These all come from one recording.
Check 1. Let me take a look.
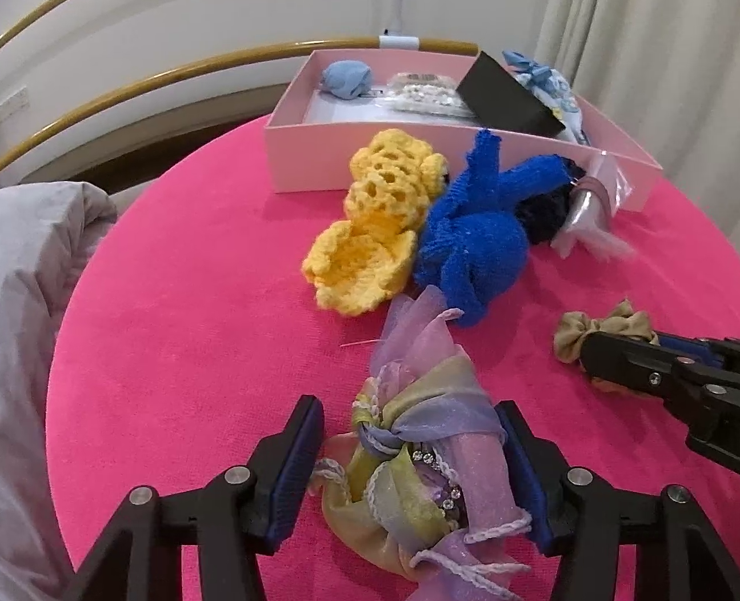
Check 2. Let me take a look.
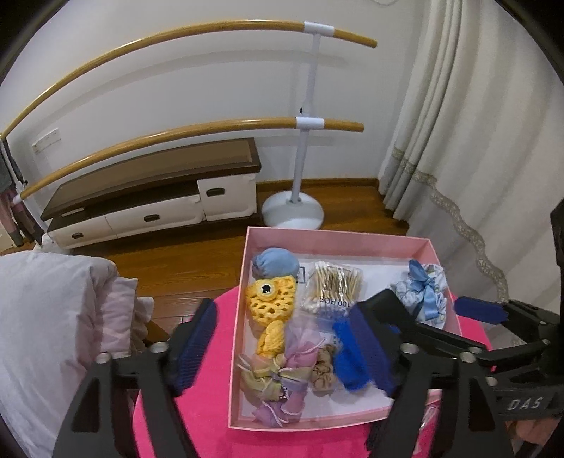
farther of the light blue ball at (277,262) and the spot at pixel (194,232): The spot at pixel (194,232)
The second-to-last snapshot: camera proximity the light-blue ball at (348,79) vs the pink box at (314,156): The pink box
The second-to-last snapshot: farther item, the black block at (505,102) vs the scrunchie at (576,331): The black block
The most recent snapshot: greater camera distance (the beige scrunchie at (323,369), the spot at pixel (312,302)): The spot at pixel (312,302)
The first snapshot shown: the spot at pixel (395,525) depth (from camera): 74mm
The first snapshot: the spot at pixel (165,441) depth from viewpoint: 139mm
